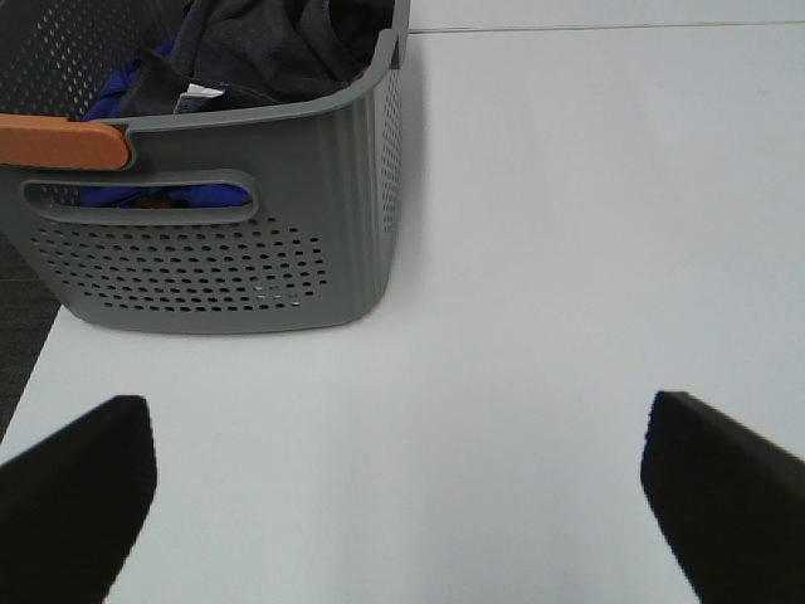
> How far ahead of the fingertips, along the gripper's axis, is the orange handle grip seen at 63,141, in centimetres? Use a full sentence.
Counting only the direction the gripper points, the orange handle grip seen at 63,141 is ahead of the jaw tips by 18.9 centimetres.
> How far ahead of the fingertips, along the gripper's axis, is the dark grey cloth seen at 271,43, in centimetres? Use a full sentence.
Counting only the direction the gripper points, the dark grey cloth seen at 271,43 is ahead of the jaw tips by 42.9 centimetres.
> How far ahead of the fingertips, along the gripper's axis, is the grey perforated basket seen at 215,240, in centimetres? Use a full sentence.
Counting only the direction the gripper points, the grey perforated basket seen at 215,240 is ahead of the jaw tips by 23.6 centimetres.
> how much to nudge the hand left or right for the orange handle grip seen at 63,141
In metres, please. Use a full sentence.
The left-right offset of the orange handle grip seen at 63,141 with respect to the end effector is 0.151 metres left.
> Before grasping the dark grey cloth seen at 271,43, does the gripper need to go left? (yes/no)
yes
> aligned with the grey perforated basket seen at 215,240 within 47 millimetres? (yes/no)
no
